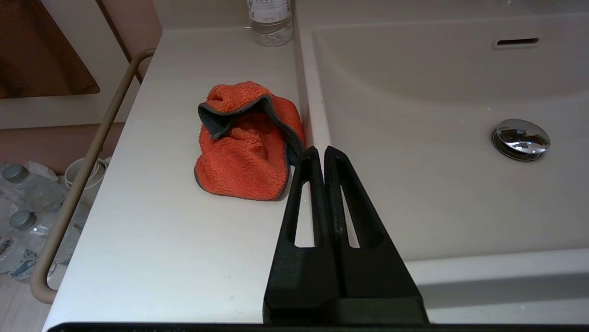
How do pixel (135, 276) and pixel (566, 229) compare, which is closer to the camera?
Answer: Pixel (135, 276)
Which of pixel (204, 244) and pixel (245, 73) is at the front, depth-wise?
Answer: Pixel (204, 244)
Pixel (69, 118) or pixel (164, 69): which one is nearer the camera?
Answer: Pixel (164, 69)
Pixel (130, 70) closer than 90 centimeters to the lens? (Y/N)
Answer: Y
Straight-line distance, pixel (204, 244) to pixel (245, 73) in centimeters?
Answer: 26.1 centimeters
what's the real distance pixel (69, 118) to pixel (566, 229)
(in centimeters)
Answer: 88.9 centimeters
